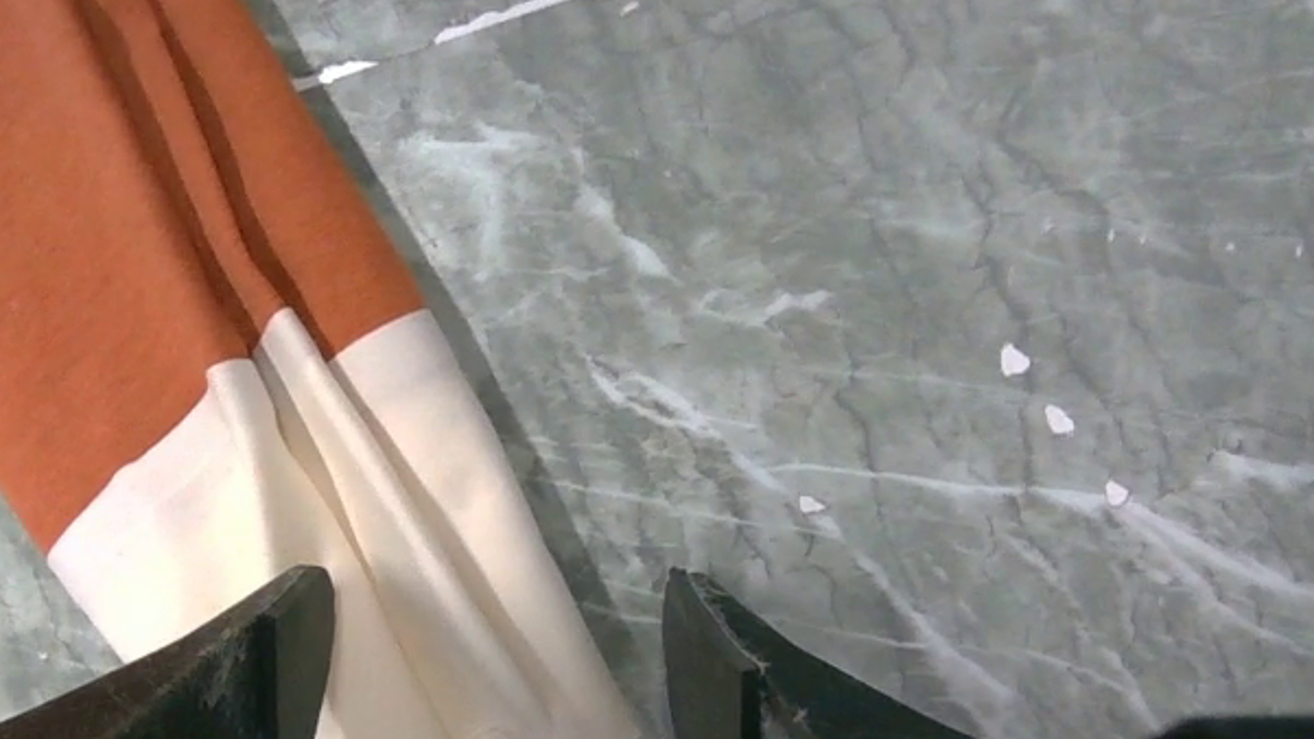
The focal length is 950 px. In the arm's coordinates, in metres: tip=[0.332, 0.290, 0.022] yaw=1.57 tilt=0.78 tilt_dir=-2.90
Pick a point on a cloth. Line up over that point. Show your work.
Cloth: pixel (36, 145)
Where the gripper would land: (496, 597)
Offset right in the picture ≈ -0.076 m
Offset up in the picture ≈ 0.072 m
Picture right, in the arm's axes = (cos(yaw), sin(yaw)) = (cos(1.57), sin(1.57)) = (0.001, 1.000)
Picture up, in the arm's axes = (-sin(yaw), cos(yaw)) = (-1.000, 0.001)
Move = offset right × picture right + offset up × picture up = -0.076 × (0.001, 1.000) + 0.072 × (-1.000, 0.001) = (-0.072, -0.076) m
Target = tip + move = (0.332, 0.290) + (-0.072, -0.076) = (0.260, 0.214) m
Length of the move = √((-0.072)² + (-0.076)²) = 0.105 m
Lined up to begin with (within 0.02 m)? 0.105 ≥ 0.02, so no
